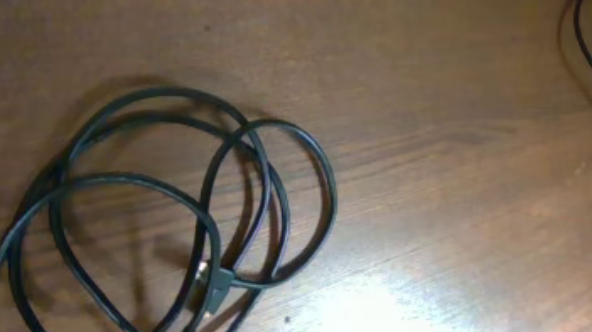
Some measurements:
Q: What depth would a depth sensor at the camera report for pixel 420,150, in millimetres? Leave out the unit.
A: 463
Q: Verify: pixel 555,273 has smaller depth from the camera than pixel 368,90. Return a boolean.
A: False
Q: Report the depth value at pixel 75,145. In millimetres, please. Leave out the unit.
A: 335
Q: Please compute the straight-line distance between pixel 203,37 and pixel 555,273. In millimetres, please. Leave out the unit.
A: 426
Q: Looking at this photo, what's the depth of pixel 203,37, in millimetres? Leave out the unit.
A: 377
